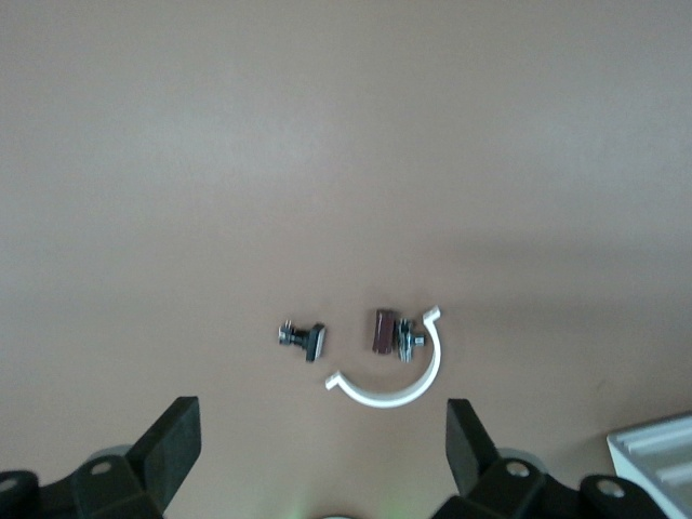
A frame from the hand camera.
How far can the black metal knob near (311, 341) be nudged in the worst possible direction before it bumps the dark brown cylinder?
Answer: 6.9 cm.
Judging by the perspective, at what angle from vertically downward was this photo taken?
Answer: 10 degrees.
